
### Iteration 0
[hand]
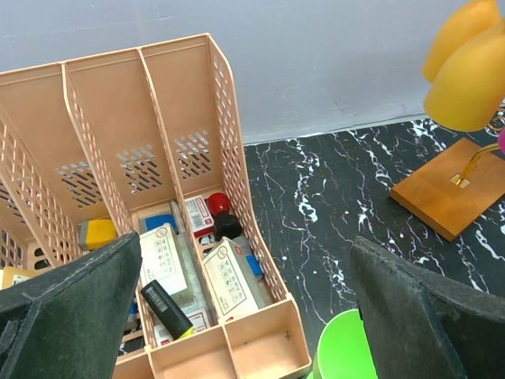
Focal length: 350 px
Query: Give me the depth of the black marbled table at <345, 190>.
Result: 0.614 m
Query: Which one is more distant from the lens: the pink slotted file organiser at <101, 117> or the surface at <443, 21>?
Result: the surface at <443, 21>
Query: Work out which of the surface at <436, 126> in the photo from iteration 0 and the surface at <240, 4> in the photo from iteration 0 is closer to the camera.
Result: the surface at <240, 4> in the photo from iteration 0

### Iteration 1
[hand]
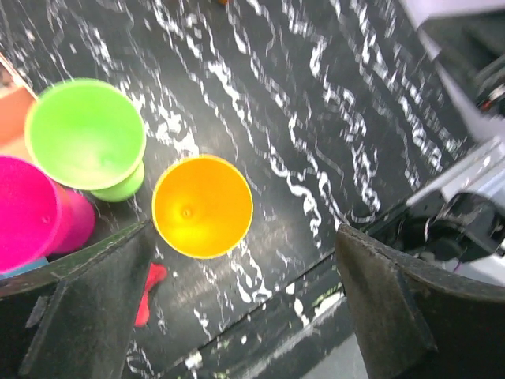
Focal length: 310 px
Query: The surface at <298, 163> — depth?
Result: 0.468 m
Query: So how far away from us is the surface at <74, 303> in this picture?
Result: 0.082 m

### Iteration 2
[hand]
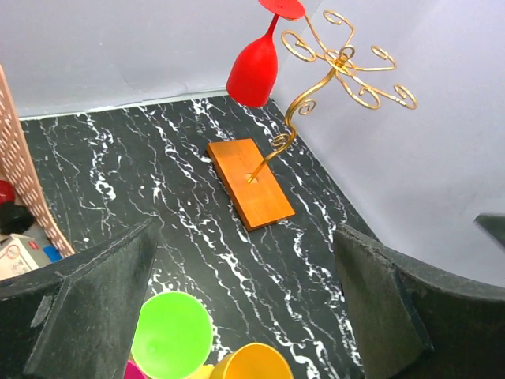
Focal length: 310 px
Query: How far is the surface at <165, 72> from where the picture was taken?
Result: 0.692 m

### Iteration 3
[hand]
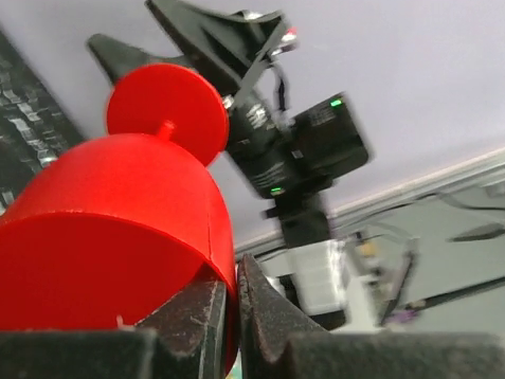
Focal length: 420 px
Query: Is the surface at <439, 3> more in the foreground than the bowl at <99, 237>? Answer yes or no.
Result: no

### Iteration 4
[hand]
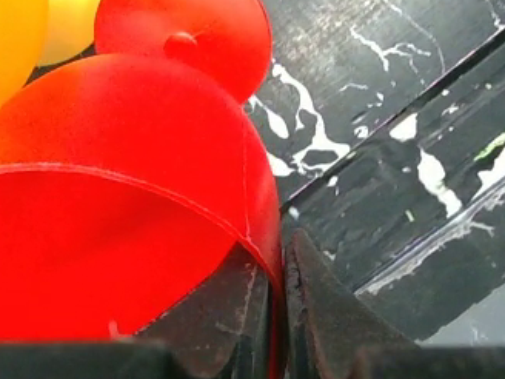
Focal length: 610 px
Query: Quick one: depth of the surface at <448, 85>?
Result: 0.296 m
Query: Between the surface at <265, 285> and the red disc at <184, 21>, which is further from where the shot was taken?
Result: the red disc at <184, 21>
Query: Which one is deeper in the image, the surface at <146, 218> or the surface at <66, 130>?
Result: the surface at <146, 218>
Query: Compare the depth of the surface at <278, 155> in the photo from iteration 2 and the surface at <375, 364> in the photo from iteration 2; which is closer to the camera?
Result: the surface at <375, 364> in the photo from iteration 2
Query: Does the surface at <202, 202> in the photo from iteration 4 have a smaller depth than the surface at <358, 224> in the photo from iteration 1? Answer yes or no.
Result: yes
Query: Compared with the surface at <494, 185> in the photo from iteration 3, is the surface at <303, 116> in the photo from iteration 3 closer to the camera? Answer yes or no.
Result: yes
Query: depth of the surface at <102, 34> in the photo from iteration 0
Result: 0.526 m
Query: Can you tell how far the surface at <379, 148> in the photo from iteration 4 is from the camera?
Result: 0.307 m
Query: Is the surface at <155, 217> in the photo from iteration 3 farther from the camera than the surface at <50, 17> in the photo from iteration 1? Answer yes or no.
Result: no
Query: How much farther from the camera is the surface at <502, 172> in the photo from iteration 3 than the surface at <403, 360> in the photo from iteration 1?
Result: 0.669 m
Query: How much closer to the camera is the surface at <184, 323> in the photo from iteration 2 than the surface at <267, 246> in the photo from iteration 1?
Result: 0.107 m
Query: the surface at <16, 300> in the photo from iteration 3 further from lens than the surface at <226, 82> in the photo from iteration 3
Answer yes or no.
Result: no
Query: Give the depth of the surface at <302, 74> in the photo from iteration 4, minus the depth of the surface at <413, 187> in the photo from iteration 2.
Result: -0.426 m
